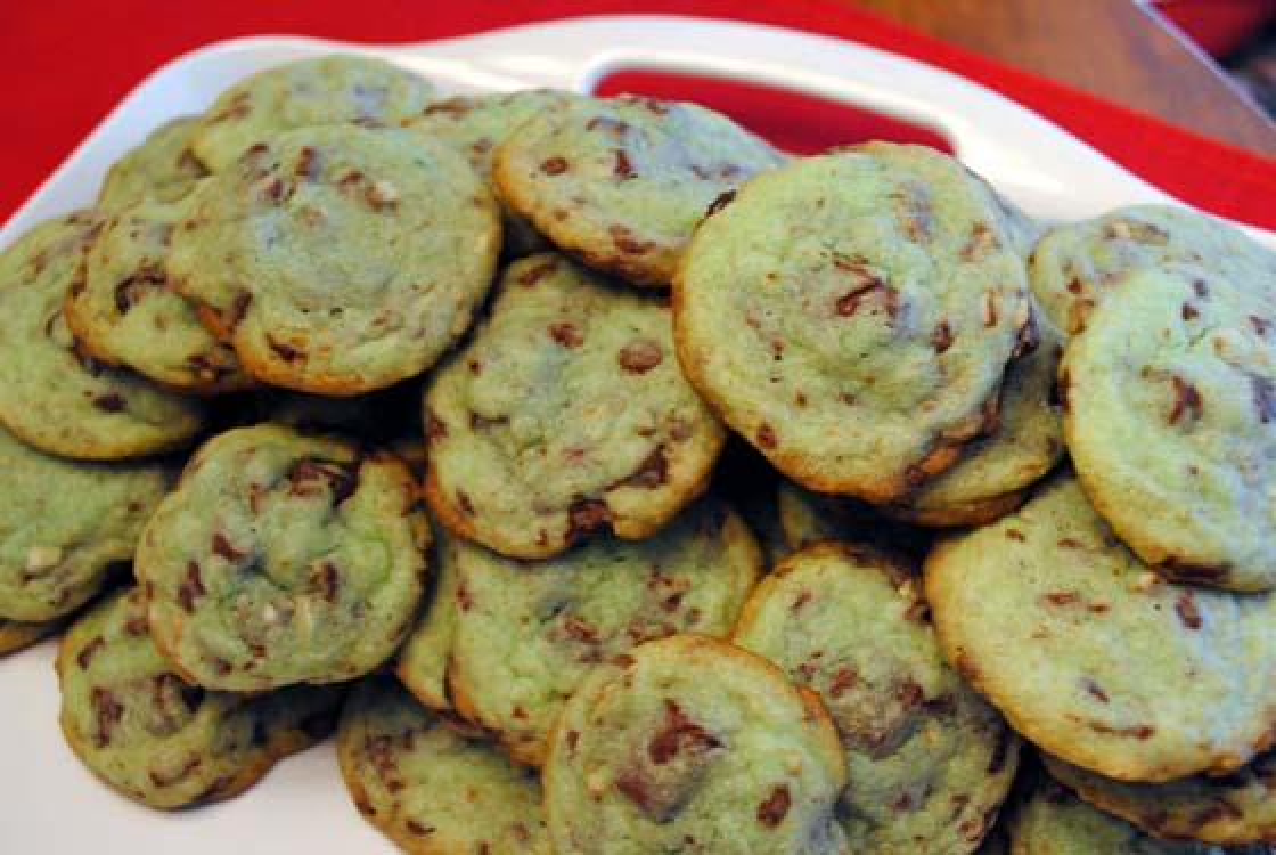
Q: How much distance separates the camera from the round cookie located at (853,318)? Round it.
A: Its depth is about 36cm.
Q: How far off is pixel (743,413) from whoever took this picture? Round it.
A: Approximately 37cm.
Q: distance from the round cookie located at (853,318) to pixel (1110,543)? Round it.
A: About 7cm, straight-line.
Q: What is the distance between pixel (848,541) and pixel (743,413), measured point to point? Round it.
A: Around 4cm.
Q: Give me the depth of pixel (1110,543). Round it.
A: 37cm.
Q: Quick one: depth of pixel (618,733)? Round it.
A: Maybe 37cm.
Q: What's the camera depth reading for pixel (848,541)? Round it.
A: Looks like 39cm.
